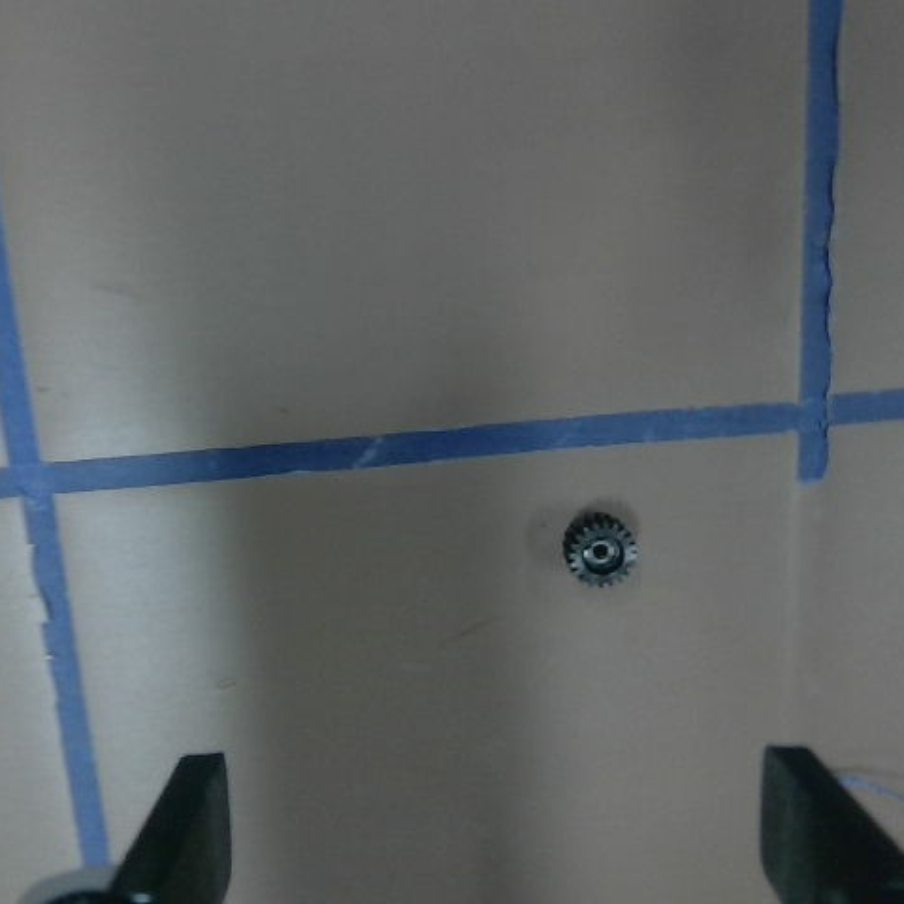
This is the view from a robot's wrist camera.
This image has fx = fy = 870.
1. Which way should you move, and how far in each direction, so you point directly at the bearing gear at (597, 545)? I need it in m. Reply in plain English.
Shift 0.04 m right and 0.02 m up.
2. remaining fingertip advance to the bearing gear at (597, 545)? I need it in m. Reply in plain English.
Looks like 0.12 m.
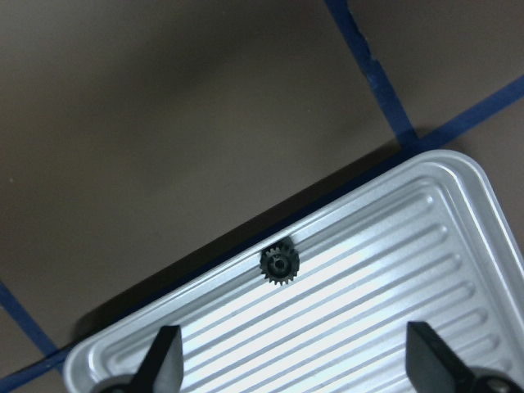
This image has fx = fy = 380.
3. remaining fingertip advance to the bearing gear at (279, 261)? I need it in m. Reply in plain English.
Looks like 0.05 m.
